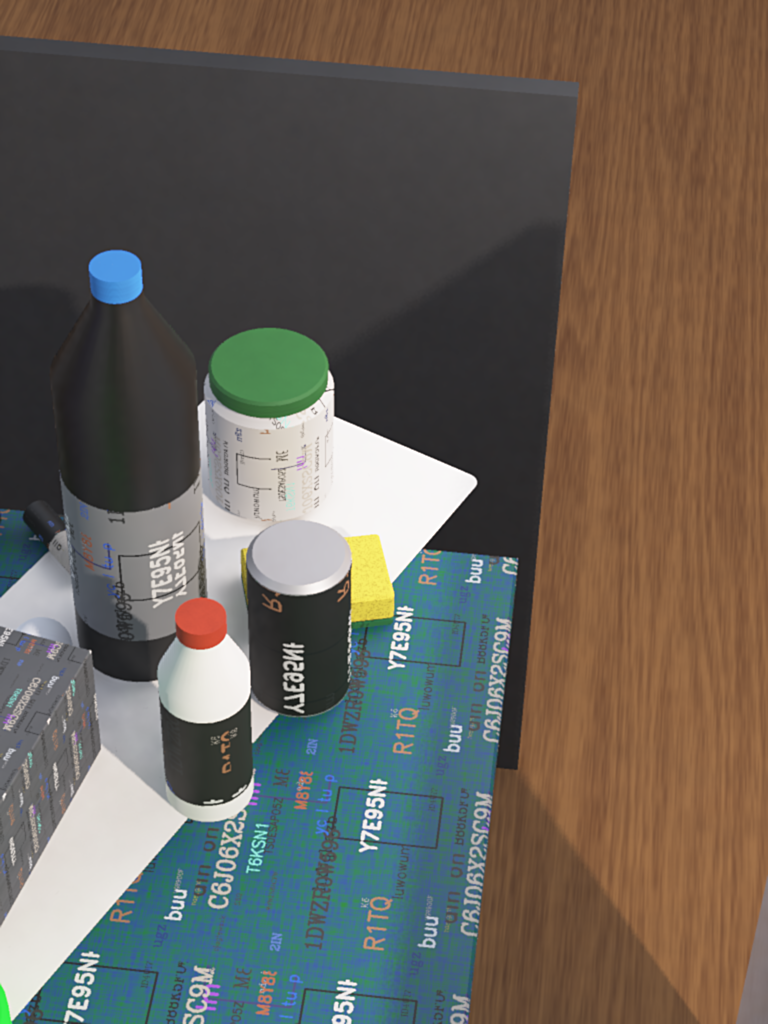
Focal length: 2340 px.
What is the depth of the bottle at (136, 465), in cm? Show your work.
True size: about 8.6 cm
Edges: (60, 469), (200, 462)
Apparent size = sqrt((200 - 60)^2 + (469 - 462)^2) = 140 px
Depth = focal length * true size / apparent size = 2340 * 8.6 / 140 = 143.7 cm
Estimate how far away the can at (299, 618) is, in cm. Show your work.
True size: about 13.2 cm
Edges: (299, 520), (299, 716)
Apparent size = 716 - 520 = 196 px
Depth = focal length * true size / apparent size = 2340 * 13.2 / 196 = 157.6 cm
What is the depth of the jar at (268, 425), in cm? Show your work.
True size: about 8.8 cm
Edges: (206, 425), (333, 425)
Apparent size = 333 - 206 = 127 px
Depth = focal length * true size / apparent size = 2340 * 8.8 / 127 = 162.1 cm
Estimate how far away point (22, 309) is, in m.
1.982
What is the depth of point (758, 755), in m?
2.339
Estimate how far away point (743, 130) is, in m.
3.126
